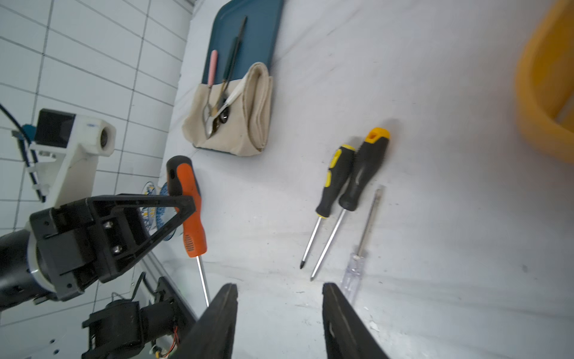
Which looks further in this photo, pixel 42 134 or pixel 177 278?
pixel 177 278

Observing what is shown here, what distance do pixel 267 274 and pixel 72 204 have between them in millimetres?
237

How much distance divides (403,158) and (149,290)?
0.590 metres

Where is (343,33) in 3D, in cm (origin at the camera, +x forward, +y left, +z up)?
(27.0, -8.7, 18.4)

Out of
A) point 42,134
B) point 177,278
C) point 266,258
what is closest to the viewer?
point 42,134

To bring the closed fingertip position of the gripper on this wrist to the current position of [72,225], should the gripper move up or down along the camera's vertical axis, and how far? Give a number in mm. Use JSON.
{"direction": "up", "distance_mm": 20}

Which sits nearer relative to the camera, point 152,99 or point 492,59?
point 492,59

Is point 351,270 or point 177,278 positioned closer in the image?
point 351,270

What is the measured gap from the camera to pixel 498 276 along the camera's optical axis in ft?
0.512

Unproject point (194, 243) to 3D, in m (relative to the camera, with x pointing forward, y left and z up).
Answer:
(0.187, 0.079, -0.056)

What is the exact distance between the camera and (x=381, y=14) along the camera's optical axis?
0.241 m

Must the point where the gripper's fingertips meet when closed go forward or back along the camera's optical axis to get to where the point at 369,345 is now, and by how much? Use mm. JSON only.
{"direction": "back", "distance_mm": 35}

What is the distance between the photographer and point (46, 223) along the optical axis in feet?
0.445

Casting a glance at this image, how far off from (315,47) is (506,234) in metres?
0.291

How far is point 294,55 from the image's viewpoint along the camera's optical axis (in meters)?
0.323

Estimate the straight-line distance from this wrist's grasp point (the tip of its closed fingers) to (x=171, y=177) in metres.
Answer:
0.145

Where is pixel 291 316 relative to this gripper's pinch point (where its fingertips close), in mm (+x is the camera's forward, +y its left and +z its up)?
(174, -15, -120)

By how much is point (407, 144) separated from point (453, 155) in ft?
0.127

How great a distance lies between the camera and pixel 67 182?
0.489ft

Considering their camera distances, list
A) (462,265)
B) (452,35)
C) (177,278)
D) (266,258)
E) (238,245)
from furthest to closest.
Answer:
(177,278) > (238,245) > (266,258) > (452,35) > (462,265)

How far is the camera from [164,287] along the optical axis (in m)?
0.451

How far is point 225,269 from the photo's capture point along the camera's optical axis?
1.205 feet

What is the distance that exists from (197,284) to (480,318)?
43.1 centimetres

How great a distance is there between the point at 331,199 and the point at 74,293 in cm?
22.9

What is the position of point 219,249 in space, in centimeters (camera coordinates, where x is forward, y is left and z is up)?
(38.4, 11.4, -12.5)

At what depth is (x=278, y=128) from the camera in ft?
1.069

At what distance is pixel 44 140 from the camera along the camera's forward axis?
0.147 m
